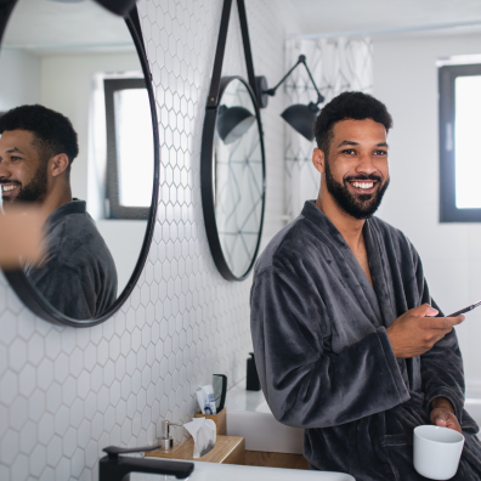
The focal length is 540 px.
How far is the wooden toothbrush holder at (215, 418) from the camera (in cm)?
151.5
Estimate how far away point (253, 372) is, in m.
1.809
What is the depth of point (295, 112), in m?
2.354
